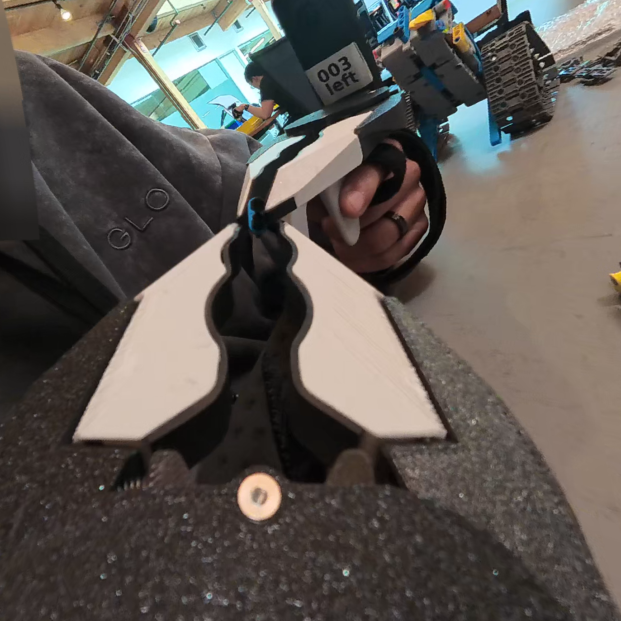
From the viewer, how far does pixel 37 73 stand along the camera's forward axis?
263mm

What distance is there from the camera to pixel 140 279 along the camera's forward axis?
0.297 m

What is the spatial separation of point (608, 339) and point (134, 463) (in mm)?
213

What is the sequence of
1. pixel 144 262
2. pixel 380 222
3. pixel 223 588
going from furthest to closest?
pixel 144 262
pixel 380 222
pixel 223 588

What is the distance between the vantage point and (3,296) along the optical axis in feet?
0.715

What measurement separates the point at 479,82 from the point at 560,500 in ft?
1.402

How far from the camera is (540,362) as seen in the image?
203mm

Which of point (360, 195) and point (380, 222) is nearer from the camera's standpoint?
point (360, 195)

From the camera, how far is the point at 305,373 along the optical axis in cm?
7.7

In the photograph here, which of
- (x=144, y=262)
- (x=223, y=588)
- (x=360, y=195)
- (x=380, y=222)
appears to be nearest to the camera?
(x=223, y=588)

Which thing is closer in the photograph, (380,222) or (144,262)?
(380,222)

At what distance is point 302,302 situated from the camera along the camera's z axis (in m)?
0.099

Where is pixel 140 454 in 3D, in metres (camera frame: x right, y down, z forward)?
(-0.029, 0.024, 0.063)

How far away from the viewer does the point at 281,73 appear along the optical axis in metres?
1.134

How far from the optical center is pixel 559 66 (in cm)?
41.2

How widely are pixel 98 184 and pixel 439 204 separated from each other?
27.6 cm

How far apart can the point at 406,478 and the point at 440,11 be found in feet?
1.332

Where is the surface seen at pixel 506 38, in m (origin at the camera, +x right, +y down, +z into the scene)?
(0.184, -0.260, 0.342)

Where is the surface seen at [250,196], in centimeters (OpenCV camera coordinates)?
(-2.7, -5.1, 15.4)

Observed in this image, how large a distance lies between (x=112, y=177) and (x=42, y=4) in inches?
219.30

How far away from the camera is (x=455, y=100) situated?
1.309 ft

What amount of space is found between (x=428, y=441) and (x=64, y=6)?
19.883 ft
